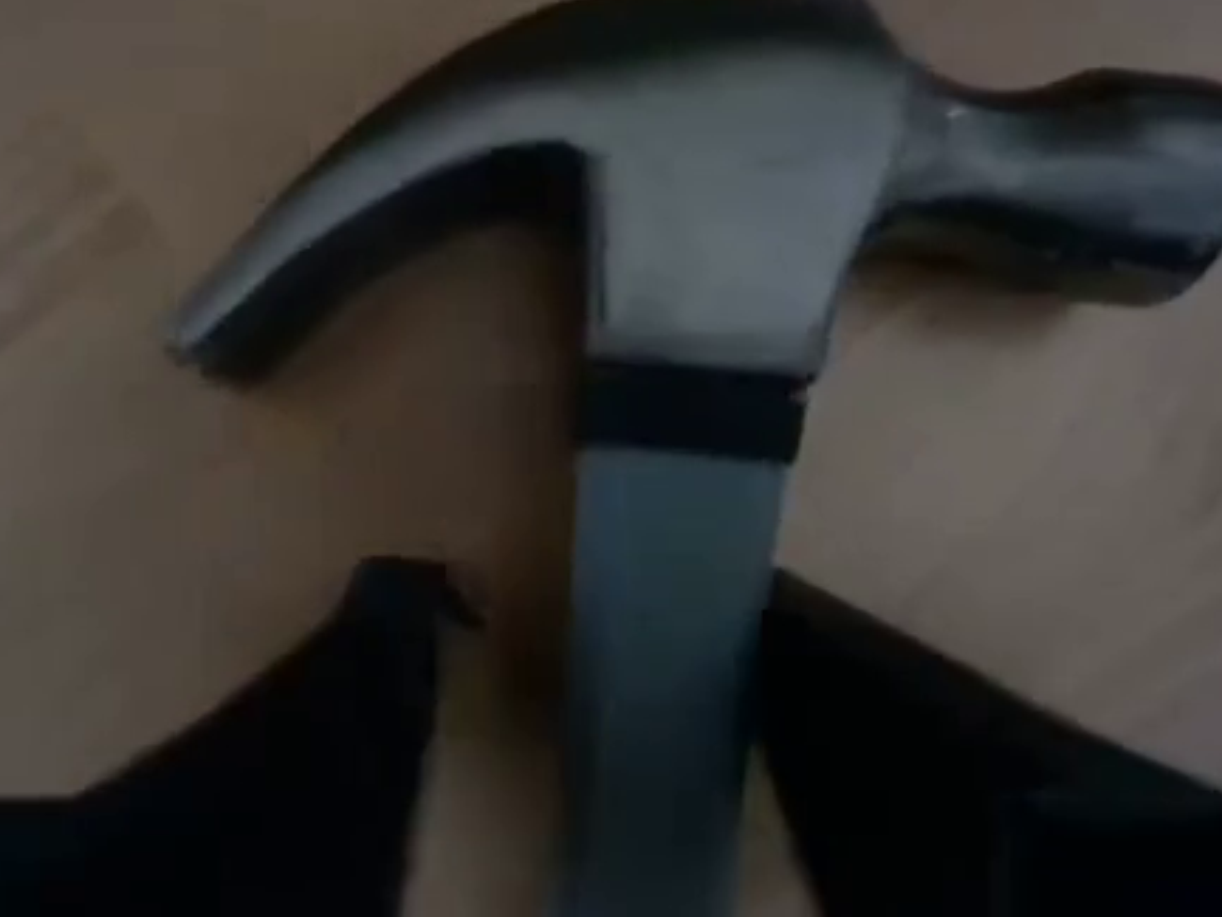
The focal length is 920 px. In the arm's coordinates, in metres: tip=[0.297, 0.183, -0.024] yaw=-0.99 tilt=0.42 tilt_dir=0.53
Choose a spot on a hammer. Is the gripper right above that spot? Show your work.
Hammer: at (706, 125)
Going straight down, the gripper lands at: (581, 606)
Gap right in the image: about 0.006 m
Gap up in the image: about 0.042 m
Image right, in the arm's axes = (cos(yaw), sin(yaw)) = (cos(-0.99), sin(-0.99)) = (0.549, -0.836)
Image up, in the arm's axes = (-sin(yaw), cos(yaw)) = (0.836, 0.549)
Move = gap right * image right + gap up * image up = 0.006 * (0.549, -0.836) + 0.042 * (0.836, 0.549) = (0.038, 0.018) m
Goal = tip + move = (0.297, 0.183) + (0.038, 0.018) = (0.335, 0.201) m
Distance to move = sqrt(0.038^2 + 0.018^2) = 0.042 m
Lined up (within 0.02 m)? 0.042 >= 0.02, so no
